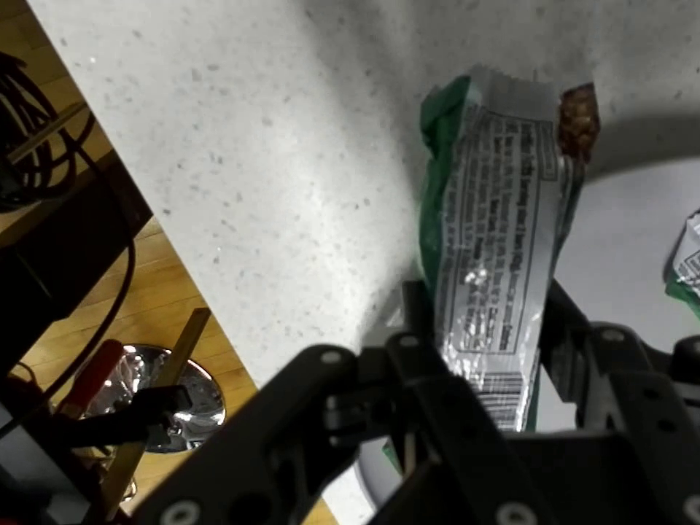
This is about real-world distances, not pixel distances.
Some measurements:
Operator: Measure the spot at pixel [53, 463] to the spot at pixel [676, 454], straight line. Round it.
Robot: 37 centimetres.
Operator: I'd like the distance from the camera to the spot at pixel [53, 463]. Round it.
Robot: 35 centimetres.
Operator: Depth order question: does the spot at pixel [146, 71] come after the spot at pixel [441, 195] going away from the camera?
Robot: Yep.
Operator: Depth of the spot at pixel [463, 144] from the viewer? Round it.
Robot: 13 centimetres.
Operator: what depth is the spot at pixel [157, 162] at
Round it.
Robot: 20 centimetres.
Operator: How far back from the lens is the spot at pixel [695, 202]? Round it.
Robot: 19 centimetres.
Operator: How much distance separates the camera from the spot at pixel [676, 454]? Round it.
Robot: 8 centimetres.
